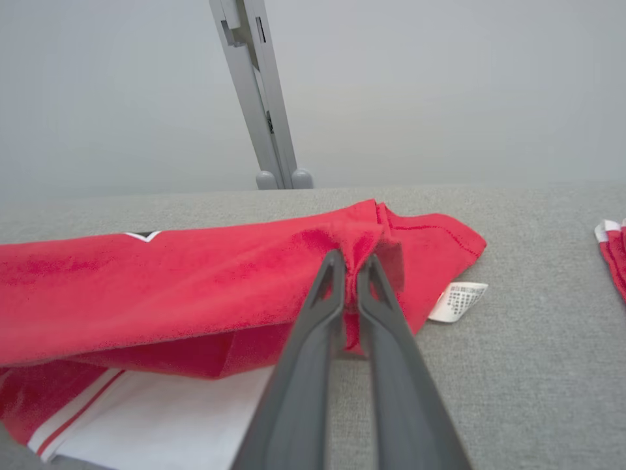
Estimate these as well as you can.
the garment seen at (118, 280) or pixel (201, 157) nearer camera	The garment seen at (118, 280)
depth to the white care label seen at (460, 301)	19.3 centimetres
Distance (the white care label seen at (460, 301), the garment seen at (118, 280))	19.4 centimetres
camera range to pixel (109, 78)	58.3 centimetres
